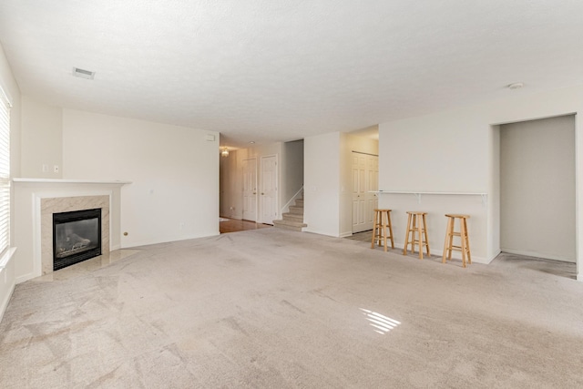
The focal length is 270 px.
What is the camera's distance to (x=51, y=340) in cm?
213

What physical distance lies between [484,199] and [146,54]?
5088mm

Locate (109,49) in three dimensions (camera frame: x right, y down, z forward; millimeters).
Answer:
(-1791, -1427, 2672)

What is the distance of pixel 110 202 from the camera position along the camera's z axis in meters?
5.00

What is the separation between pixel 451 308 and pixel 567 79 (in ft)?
10.6

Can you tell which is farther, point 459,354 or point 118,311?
point 118,311

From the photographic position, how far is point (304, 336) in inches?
86.2

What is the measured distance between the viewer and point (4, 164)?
2896mm

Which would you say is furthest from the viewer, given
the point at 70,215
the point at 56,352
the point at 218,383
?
the point at 70,215

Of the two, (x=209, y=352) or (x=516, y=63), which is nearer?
(x=209, y=352)

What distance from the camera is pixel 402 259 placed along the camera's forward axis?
4.55 metres

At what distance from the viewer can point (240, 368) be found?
5.92ft

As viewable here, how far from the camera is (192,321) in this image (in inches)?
95.8

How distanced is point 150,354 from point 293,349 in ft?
3.37

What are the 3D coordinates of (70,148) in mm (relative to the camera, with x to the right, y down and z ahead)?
(-3889, -818, 4773)

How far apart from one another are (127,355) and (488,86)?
4874 millimetres

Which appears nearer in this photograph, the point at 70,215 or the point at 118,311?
the point at 118,311

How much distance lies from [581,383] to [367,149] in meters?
6.27

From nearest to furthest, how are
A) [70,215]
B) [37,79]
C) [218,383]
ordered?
[218,383]
[37,79]
[70,215]

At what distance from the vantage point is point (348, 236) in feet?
22.1

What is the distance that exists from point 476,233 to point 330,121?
331cm

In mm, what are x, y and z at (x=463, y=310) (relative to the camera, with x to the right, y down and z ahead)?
(1691, 1139, 2670)

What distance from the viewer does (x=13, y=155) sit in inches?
133
